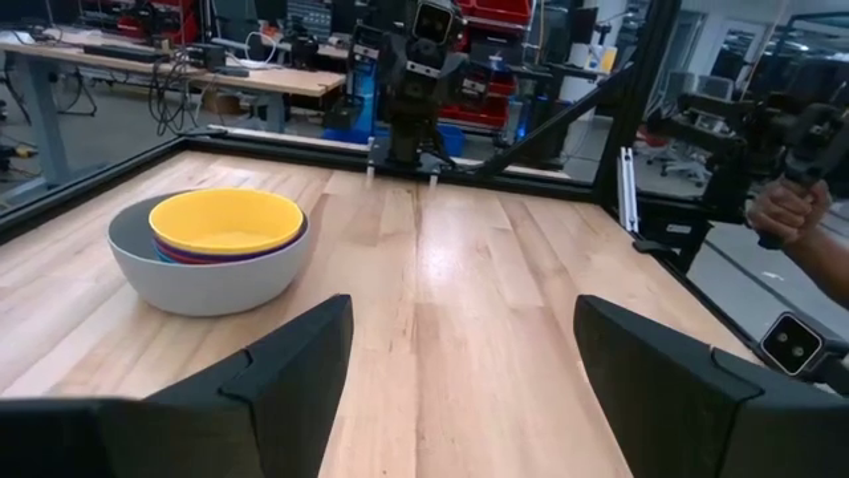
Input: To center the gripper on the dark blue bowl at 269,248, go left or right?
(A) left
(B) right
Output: (A)
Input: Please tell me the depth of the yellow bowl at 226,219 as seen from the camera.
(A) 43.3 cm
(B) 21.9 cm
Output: (A)
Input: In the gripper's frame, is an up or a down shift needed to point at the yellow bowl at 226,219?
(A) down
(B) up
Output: (A)
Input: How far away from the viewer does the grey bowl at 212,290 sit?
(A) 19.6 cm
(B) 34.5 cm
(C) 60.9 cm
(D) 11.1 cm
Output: (B)
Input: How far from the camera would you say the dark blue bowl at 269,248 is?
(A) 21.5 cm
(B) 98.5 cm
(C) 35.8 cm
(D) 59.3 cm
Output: (C)
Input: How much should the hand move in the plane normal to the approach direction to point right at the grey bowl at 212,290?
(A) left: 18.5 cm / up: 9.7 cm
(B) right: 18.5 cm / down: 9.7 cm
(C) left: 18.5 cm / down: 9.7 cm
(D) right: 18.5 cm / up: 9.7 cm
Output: (C)
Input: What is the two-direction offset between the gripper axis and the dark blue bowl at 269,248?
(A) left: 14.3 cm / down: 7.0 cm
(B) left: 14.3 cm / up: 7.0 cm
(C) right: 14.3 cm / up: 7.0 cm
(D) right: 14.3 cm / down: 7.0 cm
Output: (A)
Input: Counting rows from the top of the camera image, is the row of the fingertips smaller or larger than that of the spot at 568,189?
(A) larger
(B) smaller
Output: (A)
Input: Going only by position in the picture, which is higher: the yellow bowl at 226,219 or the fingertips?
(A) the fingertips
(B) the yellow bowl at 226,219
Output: (B)
